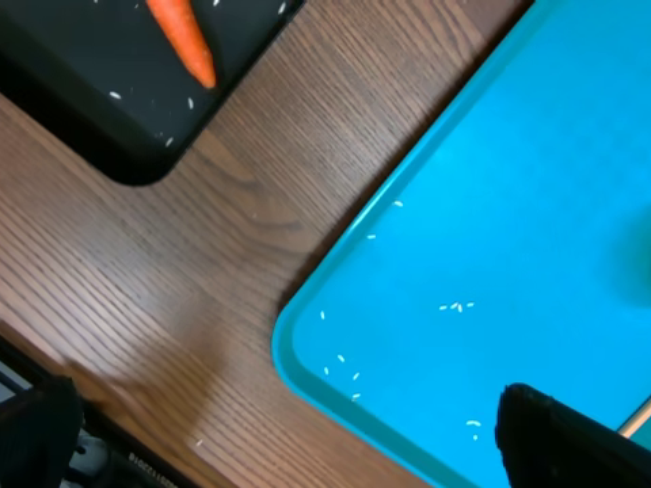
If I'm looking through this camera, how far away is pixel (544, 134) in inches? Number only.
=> 11.5
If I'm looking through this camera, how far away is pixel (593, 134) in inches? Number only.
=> 11.7
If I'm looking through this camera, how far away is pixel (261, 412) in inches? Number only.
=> 12.9
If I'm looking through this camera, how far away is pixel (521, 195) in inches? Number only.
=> 11.9
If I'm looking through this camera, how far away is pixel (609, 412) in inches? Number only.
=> 13.9
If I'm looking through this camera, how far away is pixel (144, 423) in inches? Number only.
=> 12.5
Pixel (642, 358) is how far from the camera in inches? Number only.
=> 13.6
